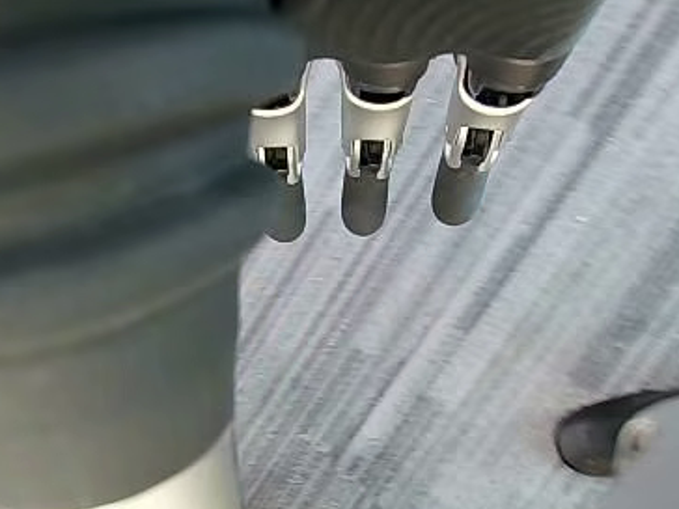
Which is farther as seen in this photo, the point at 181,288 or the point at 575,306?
the point at 575,306

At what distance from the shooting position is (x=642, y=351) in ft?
1.723

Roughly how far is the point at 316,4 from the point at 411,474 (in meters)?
0.582

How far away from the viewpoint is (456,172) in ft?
0.523

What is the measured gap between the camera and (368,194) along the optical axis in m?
0.180

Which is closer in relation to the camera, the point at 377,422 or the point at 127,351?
the point at 127,351

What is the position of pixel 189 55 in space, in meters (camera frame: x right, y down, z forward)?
(-0.014, -0.019, 0.054)

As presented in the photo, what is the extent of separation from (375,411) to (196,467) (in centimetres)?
55.6

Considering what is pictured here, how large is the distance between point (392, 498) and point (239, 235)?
0.585 meters

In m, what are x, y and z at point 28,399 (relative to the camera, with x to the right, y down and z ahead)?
(-0.033, 0.016, 0.059)

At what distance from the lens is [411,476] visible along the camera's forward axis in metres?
0.583

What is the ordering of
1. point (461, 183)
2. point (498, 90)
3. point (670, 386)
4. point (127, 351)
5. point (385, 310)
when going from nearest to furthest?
point (127, 351), point (498, 90), point (461, 183), point (670, 386), point (385, 310)

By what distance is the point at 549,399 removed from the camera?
0.548 metres

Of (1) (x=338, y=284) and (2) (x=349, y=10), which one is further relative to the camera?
(1) (x=338, y=284)

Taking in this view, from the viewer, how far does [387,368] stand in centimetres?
61.1

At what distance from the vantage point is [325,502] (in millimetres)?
611

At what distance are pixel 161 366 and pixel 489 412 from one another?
0.549m

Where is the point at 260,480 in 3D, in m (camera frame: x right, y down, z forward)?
(-0.092, 0.265, 0.646)

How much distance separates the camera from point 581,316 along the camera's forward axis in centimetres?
54.9

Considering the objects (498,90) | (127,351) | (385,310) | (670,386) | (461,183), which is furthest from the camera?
(385,310)

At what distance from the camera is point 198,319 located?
67mm

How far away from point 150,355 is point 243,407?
0.640m
